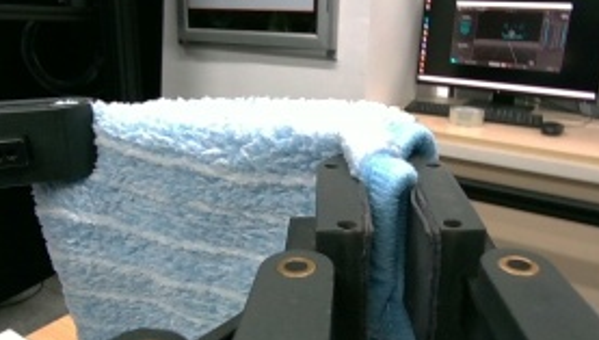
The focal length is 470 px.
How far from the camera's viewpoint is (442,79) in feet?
5.56

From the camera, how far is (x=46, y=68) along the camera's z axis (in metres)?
1.46

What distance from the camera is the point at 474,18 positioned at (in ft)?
5.18

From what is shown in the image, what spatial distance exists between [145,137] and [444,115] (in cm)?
146.4

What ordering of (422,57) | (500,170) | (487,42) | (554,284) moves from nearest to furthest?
(554,284) < (500,170) < (487,42) < (422,57)

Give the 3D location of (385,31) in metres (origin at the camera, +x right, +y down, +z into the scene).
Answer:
(0.272, -0.432, 1.443)

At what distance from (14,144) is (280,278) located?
120 millimetres

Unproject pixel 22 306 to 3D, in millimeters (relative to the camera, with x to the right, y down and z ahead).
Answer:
(-953, 472, 1707)

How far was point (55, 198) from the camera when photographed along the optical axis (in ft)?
0.55

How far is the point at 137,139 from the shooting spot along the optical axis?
0.497 ft

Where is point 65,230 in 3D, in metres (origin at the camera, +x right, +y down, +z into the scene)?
(-0.080, 0.021, 0.168)

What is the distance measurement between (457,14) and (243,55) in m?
0.76

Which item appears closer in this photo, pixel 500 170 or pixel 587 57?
pixel 500 170

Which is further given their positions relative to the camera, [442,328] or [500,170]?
[500,170]

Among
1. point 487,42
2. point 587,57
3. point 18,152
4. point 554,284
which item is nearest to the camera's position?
point 554,284

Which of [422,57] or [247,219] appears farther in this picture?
[422,57]

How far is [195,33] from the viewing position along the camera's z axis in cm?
166.3

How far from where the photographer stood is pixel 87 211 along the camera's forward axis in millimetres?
163

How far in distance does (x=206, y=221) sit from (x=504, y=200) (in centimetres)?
92.1

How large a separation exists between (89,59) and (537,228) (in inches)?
57.52

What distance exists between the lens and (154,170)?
0.15 metres

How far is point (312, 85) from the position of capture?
1.48 metres

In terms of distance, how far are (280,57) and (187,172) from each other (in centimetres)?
142.5
